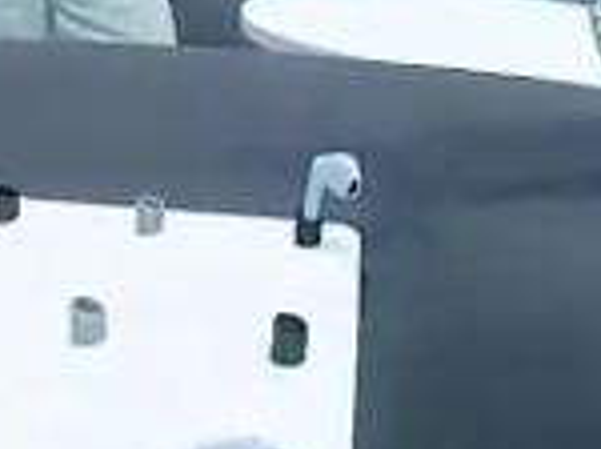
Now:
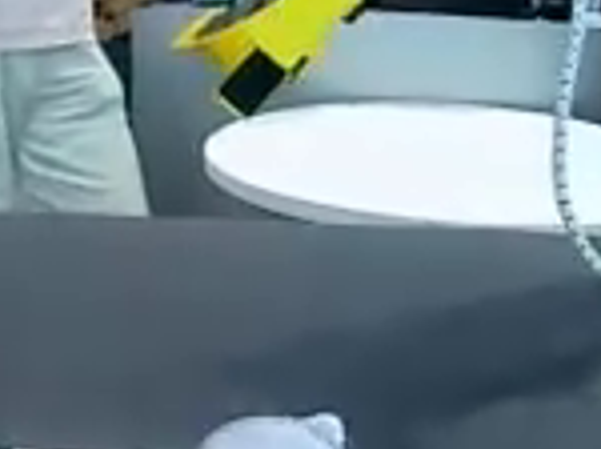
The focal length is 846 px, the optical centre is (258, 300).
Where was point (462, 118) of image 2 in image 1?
[502, 2]
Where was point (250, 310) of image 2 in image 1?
[274, 116]
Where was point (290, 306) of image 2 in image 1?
[315, 115]
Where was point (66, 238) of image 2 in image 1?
[90, 54]
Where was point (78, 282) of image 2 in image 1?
[102, 89]
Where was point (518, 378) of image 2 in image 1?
[545, 185]
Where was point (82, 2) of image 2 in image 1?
out of view
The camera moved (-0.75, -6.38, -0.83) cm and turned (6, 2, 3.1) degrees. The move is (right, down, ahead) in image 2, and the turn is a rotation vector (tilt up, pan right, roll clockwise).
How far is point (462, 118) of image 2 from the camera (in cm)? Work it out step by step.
In image 1: (502, 2)
Lens distortion: too large to triangulate
Depth ≈ 125.3 cm
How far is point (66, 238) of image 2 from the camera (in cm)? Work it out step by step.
In image 1: (90, 54)
Lens distortion: too large to triangulate
Depth ≈ 63.8 cm
